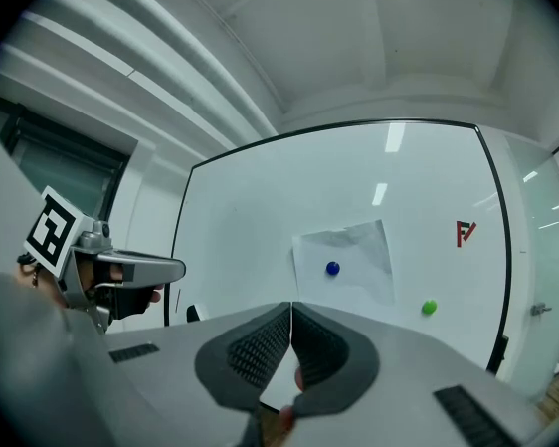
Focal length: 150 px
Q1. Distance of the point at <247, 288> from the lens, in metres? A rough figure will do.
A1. The depth is 0.41 metres.

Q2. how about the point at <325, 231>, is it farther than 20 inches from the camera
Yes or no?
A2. no

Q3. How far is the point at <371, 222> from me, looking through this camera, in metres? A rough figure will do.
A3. About 0.30 metres.

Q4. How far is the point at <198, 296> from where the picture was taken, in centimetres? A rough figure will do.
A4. It's 50 centimetres away.

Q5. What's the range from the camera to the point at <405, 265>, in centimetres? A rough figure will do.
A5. Looks like 24 centimetres.

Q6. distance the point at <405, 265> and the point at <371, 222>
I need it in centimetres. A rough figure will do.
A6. Close to 12 centimetres.

